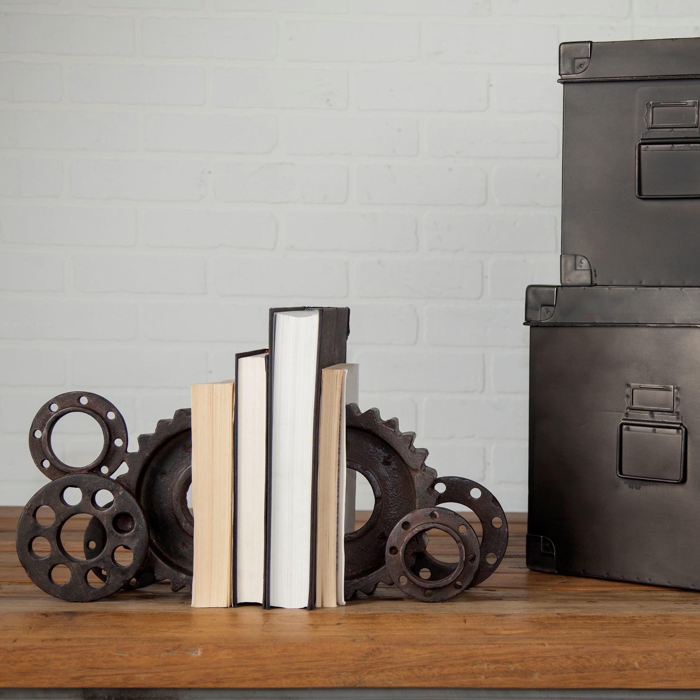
Q1. What is the Euclidean distance between the small flange ring near (103, 555) and the rusty metal gear near (388, 490) (centimetres)?
A1. 23.6

Q2. What's the distance from my viewpoint to the point at (597, 146) (centimetres)?
A2. 98.9

Q3. distance camera the point at (660, 534)
[centimetres]
A3. 95.2

Q4. For this image, determine the depth of the rusty metal gear near (388, 490). [centimetres]
A4. 92.7

Q5. distance camera the black hardcover book near (276, 502)
[centimetres]
A5. 87.9

Q6. How far is the point at (597, 146) from the black hardcover book near (276, 502) (centimetres)?
A6. 42.2

Q7. please estimate depth for the small flange ring near (103, 555)
[centimetres]
A7. 89.5

